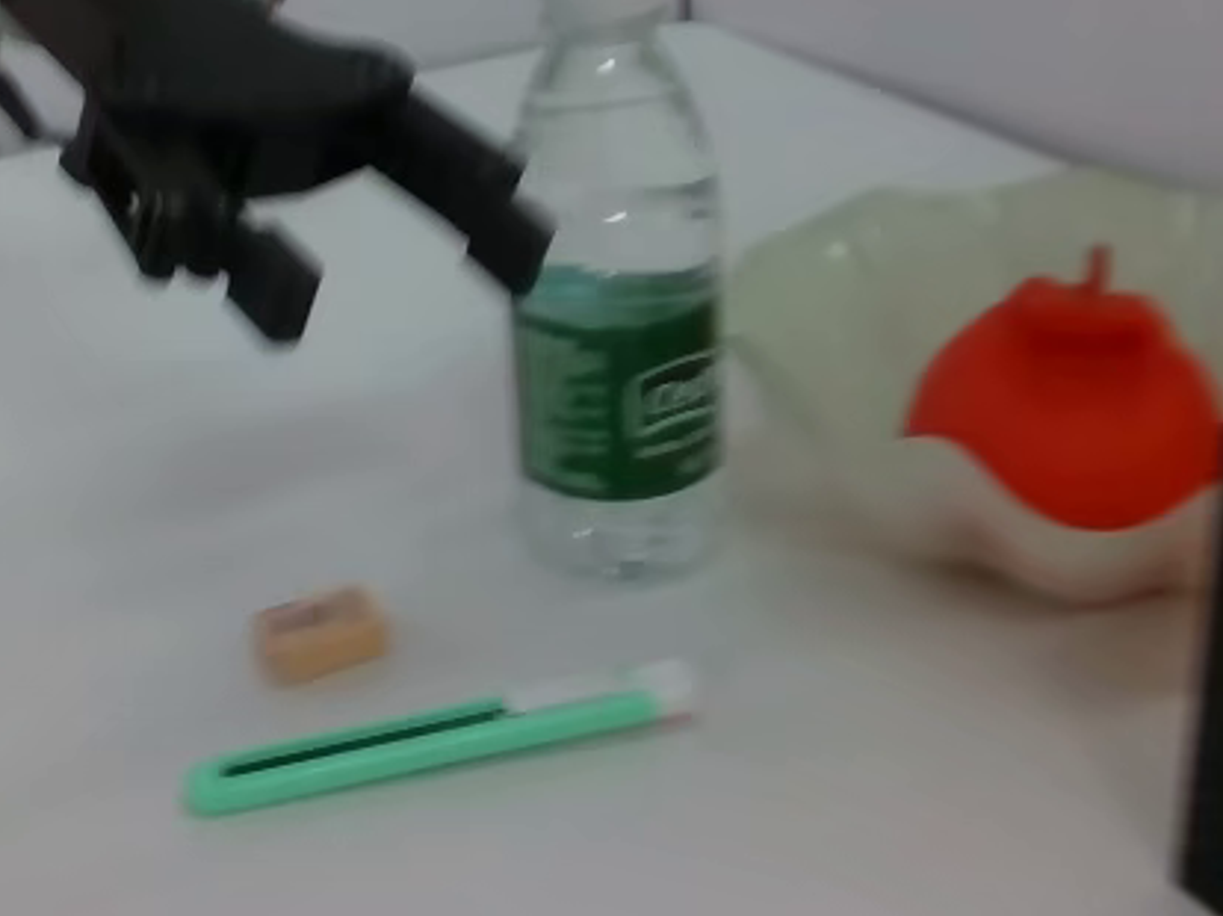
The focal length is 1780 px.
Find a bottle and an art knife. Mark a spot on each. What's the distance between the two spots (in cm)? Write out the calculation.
Bottle: pixel (618, 308), depth ≈ 46.9 cm
Art knife: pixel (441, 740), depth ≈ 43.7 cm
Difference across the image ≈ 11.4 cm
Depth difference = 46.9 - 43.7 = 3.2 cm
Straight-line distance = √(difference across the image² + depth difference²) = √(11.4² + 3.2²) = 11.8 cm
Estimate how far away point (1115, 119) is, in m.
0.765
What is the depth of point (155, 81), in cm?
41.8
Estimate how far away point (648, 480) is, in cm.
48.8
